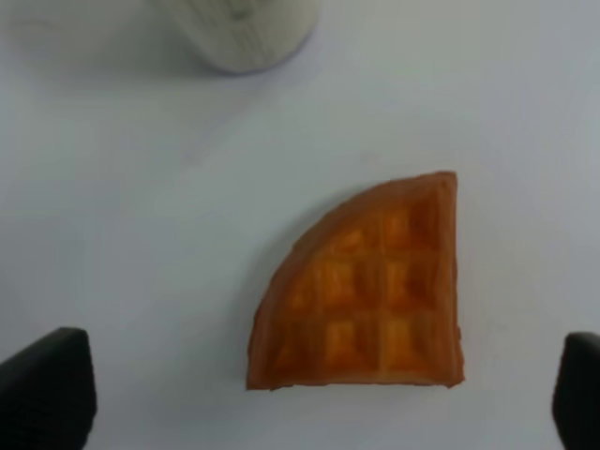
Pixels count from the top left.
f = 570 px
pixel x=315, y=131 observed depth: 23.1 cm
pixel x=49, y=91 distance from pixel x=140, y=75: 3.9 cm
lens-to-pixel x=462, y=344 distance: 22.9 cm
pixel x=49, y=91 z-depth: 23.8 cm
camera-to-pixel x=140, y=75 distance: 23.5 cm
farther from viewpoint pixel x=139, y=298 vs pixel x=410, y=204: pixel x=139, y=298
